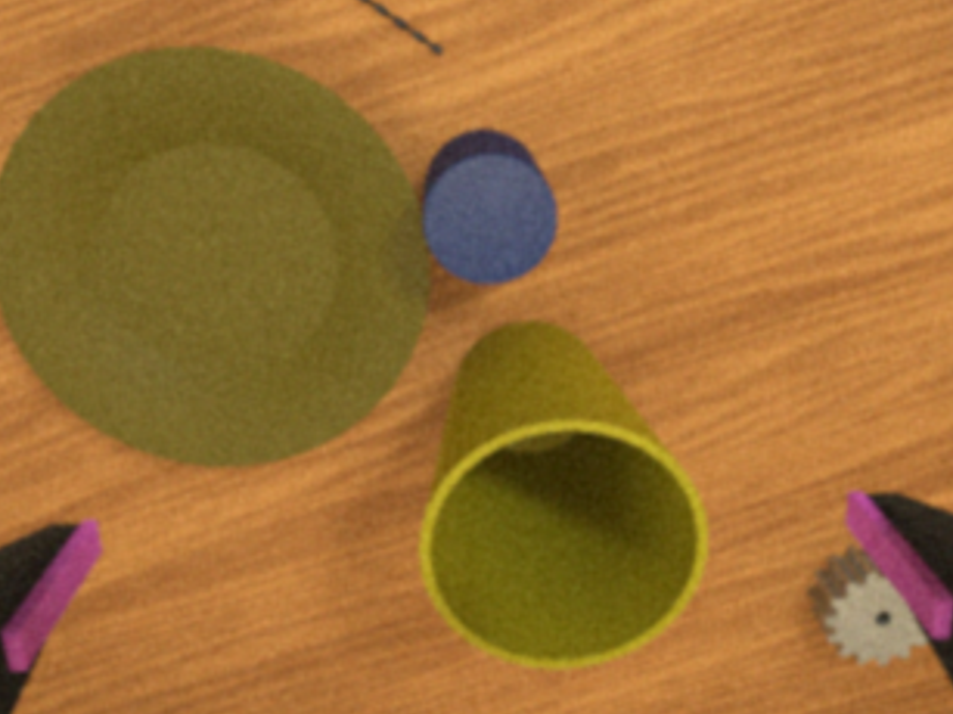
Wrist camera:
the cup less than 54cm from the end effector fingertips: Yes
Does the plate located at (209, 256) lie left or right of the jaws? Left
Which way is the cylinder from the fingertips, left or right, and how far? Right: 0.9cm
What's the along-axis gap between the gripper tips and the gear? 22.0cm
